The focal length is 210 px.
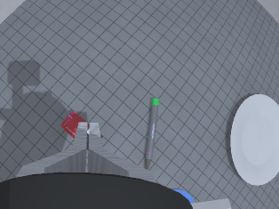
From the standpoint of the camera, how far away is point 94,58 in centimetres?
36.2

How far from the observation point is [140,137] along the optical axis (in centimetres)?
35.8

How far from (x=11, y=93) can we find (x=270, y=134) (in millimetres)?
539

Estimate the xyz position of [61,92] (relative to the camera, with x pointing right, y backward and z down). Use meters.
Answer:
(-0.130, -0.339, -0.020)

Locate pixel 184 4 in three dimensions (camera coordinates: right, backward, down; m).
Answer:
(0.106, -0.427, -0.215)

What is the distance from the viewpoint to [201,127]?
0.39 m

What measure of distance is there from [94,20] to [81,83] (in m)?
0.13

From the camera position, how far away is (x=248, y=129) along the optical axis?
0.41m

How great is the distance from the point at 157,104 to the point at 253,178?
0.26 m

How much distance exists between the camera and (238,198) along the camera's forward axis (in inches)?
15.21

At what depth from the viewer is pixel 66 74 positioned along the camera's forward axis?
1.133ft

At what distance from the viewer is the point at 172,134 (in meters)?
0.37

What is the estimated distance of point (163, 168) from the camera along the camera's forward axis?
35.9cm
